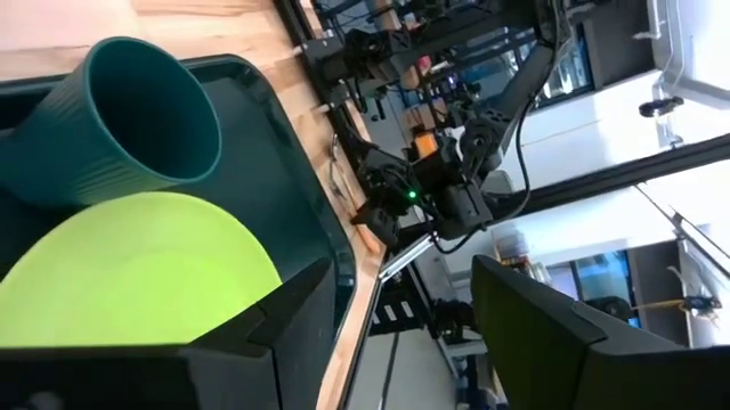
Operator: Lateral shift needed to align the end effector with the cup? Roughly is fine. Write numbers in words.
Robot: Left: one hundred thirty-three millimetres
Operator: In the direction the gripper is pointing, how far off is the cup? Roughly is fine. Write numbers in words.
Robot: Seventy-four millimetres
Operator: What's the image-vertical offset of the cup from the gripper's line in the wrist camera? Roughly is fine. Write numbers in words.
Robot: Up: twenty-seven millimetres
